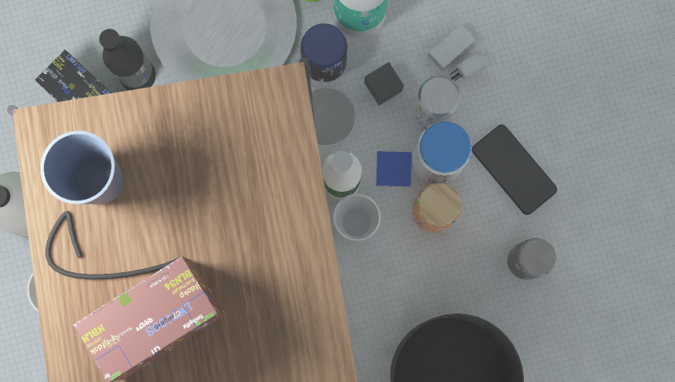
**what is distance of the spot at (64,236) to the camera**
The estimated depth of the spot at (64,236) from the camera is 3.7 ft.

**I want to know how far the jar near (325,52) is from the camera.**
The camera sees the jar near (325,52) at a depth of 5.6 ft.

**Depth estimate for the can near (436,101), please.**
The camera's distance to the can near (436,101) comes out to 5.5 ft.

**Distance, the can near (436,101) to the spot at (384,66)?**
The direct distance between the can near (436,101) and the spot at (384,66) works out to 0.4 ft.

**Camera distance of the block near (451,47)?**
The image puts the block near (451,47) at a depth of 5.9 ft.

